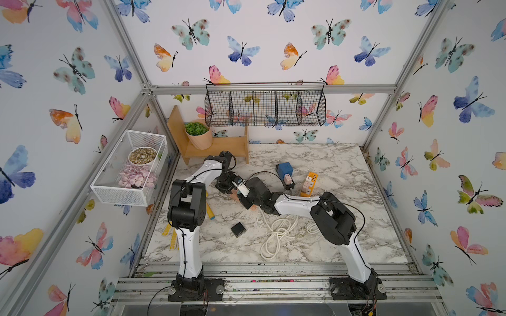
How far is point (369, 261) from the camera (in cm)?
81.8
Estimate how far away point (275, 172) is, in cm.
111.2
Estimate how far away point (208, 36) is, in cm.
81.0
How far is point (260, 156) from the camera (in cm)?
119.3
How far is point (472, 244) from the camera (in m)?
0.62
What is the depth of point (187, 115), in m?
1.09
